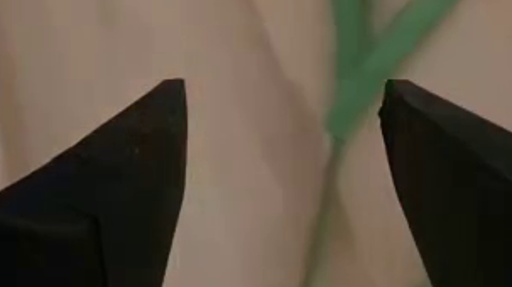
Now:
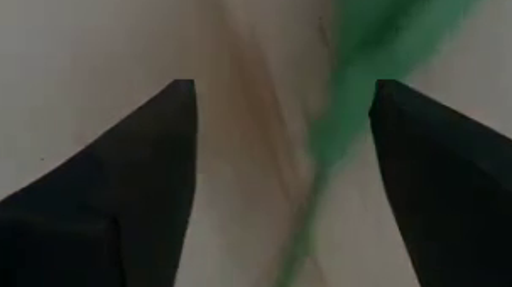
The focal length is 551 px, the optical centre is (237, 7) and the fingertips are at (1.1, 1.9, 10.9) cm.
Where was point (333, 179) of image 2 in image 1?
[346, 151]
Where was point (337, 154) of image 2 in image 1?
[347, 133]
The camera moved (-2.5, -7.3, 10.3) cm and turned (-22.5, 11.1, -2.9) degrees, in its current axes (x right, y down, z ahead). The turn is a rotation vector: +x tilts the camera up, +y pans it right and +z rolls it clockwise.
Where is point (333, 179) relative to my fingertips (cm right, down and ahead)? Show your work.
Same point in image 1: (346, 151)
Lens distortion: small
With the camera's turn undone = (346, 151) rotated by (22.5, -11.1, 2.9) degrees = (234, -68)
Disparity in y = -68 - 179 = -247 px
Pixels from centre = -68 - 7 = -75 px
Depth = (focal length * move down - pixels from centre * move ahead) / disparity = (551 * (-7.3) - (-75) * 10.3) / (-247) = (-4022.3 - (-772.5)) / (-247) = -3249.8 / (-247) = 13.2 cm
Right of the camera = (x - centre x) * depth / focal length = (333 - 237) * 13.2 / 551 = 2.3 cm
Down from the camera = (y - centre y) * depth / focal length = (179 - 7) * 13.2 / 551 = 4.1 cm
Offset = (right, down, depth) - fingertips = (2.3, 4.1, 13.2) - (1.1, 1.9, 10.9) = (1.2, 2.2, 2.3) cm
If I closed now, would that point be between the fingertips? no
